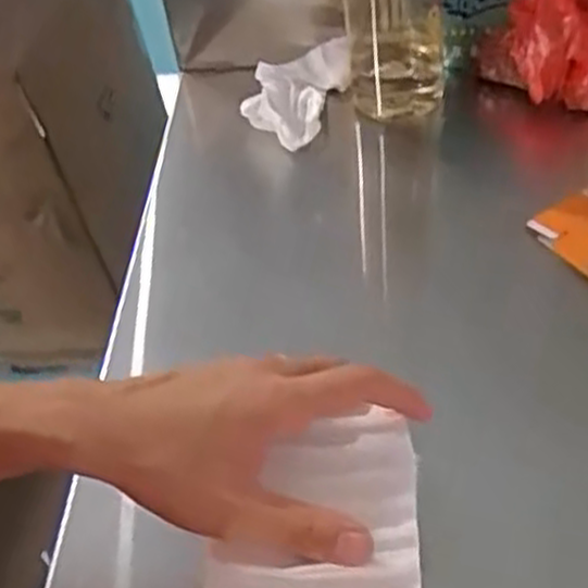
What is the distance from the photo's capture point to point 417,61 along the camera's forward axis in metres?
0.746

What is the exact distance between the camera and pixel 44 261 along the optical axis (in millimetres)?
1419

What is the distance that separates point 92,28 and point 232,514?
1209 mm

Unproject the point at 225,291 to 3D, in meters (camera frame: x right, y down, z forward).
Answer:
(-0.064, -0.002, 0.819)

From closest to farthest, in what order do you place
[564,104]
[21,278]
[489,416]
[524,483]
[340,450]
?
[340,450] < [524,483] < [489,416] < [564,104] < [21,278]

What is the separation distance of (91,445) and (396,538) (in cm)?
13.9

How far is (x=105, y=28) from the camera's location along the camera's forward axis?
1494mm

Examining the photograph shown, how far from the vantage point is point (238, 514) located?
14.81 inches

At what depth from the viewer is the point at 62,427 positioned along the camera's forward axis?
374 millimetres

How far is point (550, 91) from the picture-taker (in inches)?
27.91

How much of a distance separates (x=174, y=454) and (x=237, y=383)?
0.046 meters

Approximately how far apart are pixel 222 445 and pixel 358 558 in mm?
76

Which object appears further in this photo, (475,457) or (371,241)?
(371,241)

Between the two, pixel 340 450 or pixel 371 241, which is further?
pixel 371 241

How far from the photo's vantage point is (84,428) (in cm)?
37.4

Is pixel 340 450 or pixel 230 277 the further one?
pixel 230 277

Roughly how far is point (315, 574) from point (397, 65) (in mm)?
481

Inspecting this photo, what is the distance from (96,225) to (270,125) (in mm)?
831

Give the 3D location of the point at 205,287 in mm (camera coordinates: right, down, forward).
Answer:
(-83, -6, 827)

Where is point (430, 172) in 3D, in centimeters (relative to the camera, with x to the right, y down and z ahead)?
(11.6, -10.4, 72.0)

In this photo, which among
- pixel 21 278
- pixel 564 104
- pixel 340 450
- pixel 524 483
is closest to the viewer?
pixel 340 450

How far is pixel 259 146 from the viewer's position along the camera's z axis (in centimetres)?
75.4

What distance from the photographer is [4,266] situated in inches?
54.88
